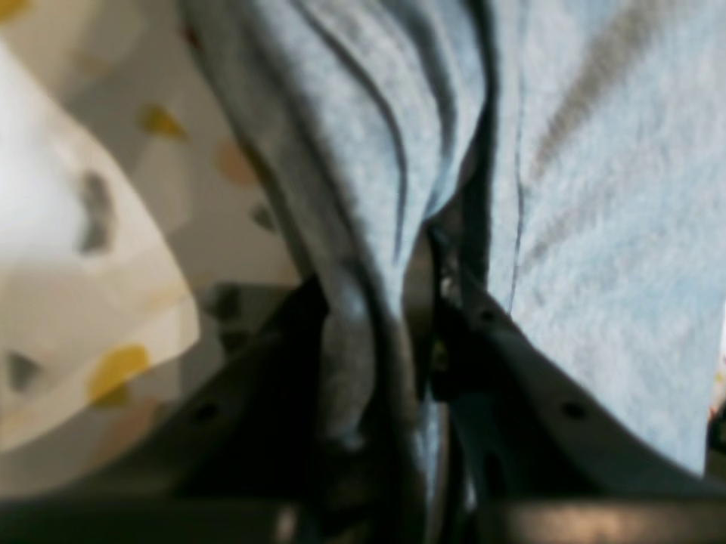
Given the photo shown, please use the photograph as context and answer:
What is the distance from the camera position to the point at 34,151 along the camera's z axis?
100 mm

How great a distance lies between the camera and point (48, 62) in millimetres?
99

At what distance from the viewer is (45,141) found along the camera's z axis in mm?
100

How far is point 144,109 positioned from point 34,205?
0.112 ft

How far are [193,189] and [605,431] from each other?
4.33 inches

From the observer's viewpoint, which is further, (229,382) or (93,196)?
(93,196)

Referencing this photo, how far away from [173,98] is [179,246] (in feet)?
0.127

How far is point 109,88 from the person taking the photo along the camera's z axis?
105 millimetres

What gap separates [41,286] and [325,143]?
0.075 m

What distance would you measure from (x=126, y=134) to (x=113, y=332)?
5.0 centimetres

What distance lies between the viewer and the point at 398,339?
9.5cm

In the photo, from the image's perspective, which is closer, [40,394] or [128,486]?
[128,486]

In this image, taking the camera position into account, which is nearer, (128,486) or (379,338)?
(128,486)

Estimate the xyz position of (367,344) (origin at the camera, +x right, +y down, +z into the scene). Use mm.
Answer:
(1, 17, 97)

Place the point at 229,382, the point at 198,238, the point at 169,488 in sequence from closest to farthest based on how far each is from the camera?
1. the point at 169,488
2. the point at 229,382
3. the point at 198,238

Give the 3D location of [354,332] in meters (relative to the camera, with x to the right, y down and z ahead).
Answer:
(-0.002, 0.014, 0.097)

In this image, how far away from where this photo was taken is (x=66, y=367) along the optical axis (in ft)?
0.347

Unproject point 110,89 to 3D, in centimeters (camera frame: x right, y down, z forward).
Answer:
(-6.1, -4.4, 10.5)

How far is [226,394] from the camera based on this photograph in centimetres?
7.0

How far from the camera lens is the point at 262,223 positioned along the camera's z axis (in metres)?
0.125

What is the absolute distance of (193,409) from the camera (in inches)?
2.63

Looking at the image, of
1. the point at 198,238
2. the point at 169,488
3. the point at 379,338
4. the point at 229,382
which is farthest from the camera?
the point at 198,238

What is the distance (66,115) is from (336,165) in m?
0.065
